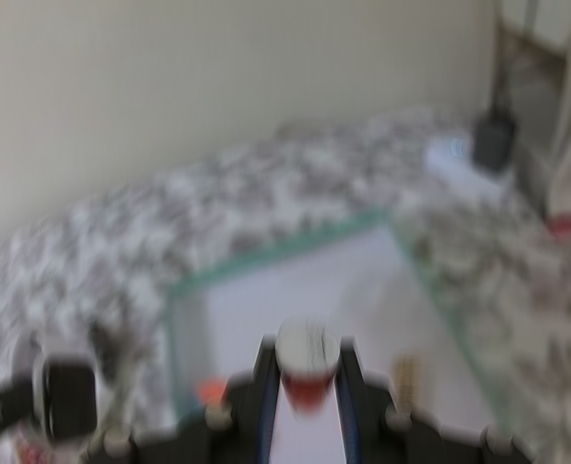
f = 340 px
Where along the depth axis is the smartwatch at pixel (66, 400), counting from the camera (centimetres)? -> 9.8 centimetres
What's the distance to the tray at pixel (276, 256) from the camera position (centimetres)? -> 32.4 centimetres
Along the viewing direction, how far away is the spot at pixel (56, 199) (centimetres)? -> 54.9 centimetres
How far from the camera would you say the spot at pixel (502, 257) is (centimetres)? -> 28.5 centimetres
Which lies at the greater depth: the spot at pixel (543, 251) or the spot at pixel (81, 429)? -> The spot at pixel (543, 251)
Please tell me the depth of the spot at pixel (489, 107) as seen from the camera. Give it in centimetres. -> 47.9 centimetres
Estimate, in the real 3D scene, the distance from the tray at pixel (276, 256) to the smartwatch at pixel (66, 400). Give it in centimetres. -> 24.2 centimetres
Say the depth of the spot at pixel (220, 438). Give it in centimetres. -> 6.7 centimetres
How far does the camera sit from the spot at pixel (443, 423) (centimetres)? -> 19.8 centimetres
